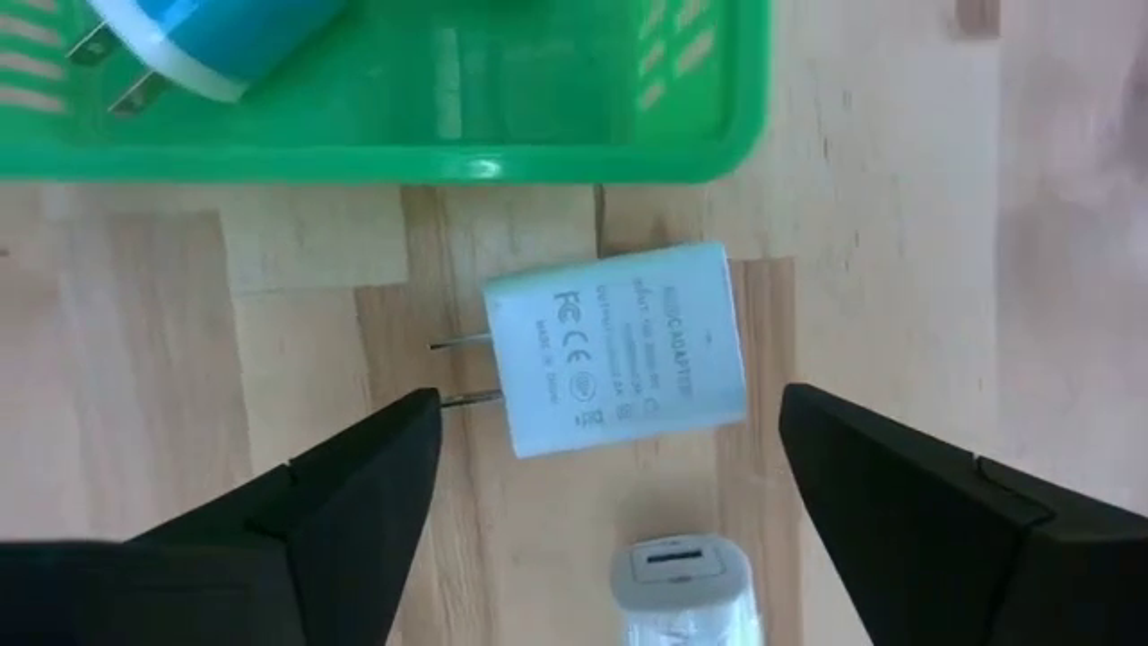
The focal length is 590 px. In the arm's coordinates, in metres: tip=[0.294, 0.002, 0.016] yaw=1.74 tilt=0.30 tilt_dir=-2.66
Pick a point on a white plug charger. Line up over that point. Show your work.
White plug charger: pixel (617, 350)
Going straight down, the gripper lands at: (626, 417)
Offset right in the image ≈ -0.002 m
Offset up in the image ≈ 0.013 m
Image right, in the arm's axes = (cos(yaw), sin(yaw)) = (cos(1.74), sin(1.74)) = (-0.168, 0.986)
Image up, in the arm's axes = (-sin(yaw), cos(yaw)) = (-0.986, -0.168)
Move = offset right · image right + offset up · image up = -0.002 · (-0.168, 0.986) + 0.013 · (-0.986, -0.168) = (-0.012, -0.004) m
Goal = tip + move = (0.294, 0.002) + (-0.012, -0.004) = (0.282, -0.002) m
Distance to move = √((-0.012)² + (-0.004)²) = 0.013 m
Lined up to begin with (within 0.02 m)? 0.013 < 0.02, so yes
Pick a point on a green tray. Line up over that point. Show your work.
Green tray: pixel (537, 165)
Going straight down, the gripper lands at: (626, 417)
Offset right in the image ≈ -0.012 m
Offset up in the image ≈ 0.042 m
Image right, in the arm's axes = (cos(yaw), sin(yaw)) = (cos(1.74), sin(1.74)) = (-0.168, 0.986)
Image up, in the arm's axes = (-sin(yaw), cos(yaw)) = (-0.986, -0.168)
Move = offset right · image right + offset up · image up = -0.012 · (-0.168, 0.986) + 0.042 · (-0.986, -0.168) = (-0.039, -0.019) m
Goal = tip + move = (0.294, 0.002) + (-0.039, -0.019) = (0.255, -0.017) m
Distance to move = √((-0.039)² + (-0.019)²) = 0.043 m
Lined up to begin with (within 0.02 m)? 0.043 ≥ 0.02, so no
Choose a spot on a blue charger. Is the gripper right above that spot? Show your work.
Blue charger: pixel (214, 43)
Going straight down, the gripper lands at: (626, 417)
Offset right in the image ≈ -0.076 m
Offset up in the image ≈ 0.070 m
Image right, in the arm's axes = (cos(yaw), sin(yaw)) = (cos(1.74), sin(1.74)) = (-0.168, 0.986)
Image up, in the arm's axes = (-sin(yaw), cos(yaw)) = (-0.986, -0.168)
Move = offset right · image right + offset up · image up = -0.076 · (-0.168, 0.986) + 0.070 · (-0.986, -0.168) = (-0.056, -0.087) m
Goal = tip + move = (0.294, 0.002) + (-0.056, -0.087) = (0.238, -0.085) m
Distance to move = √((-0.056)² + (-0.087)²) = 0.103 m
Lined up (within 0.02 m)? 0.103 ≥ 0.02, so no
